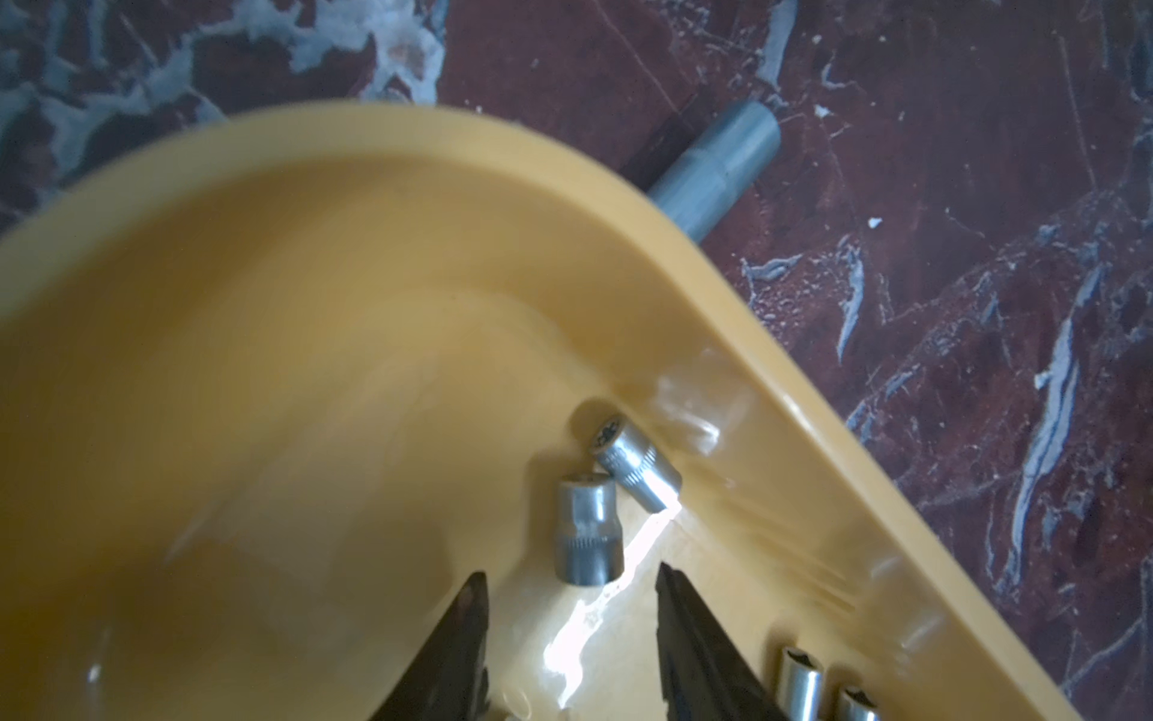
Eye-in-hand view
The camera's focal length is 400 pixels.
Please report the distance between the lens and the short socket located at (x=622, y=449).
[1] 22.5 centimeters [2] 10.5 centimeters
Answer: [2] 10.5 centimeters
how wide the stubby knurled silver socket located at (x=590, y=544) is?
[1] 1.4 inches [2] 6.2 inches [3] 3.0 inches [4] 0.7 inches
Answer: [4] 0.7 inches
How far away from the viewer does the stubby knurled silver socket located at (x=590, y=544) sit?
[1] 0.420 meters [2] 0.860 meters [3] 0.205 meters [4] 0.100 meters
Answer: [4] 0.100 meters
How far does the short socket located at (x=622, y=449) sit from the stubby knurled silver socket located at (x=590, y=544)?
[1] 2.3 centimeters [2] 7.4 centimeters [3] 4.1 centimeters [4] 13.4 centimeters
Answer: [1] 2.3 centimeters
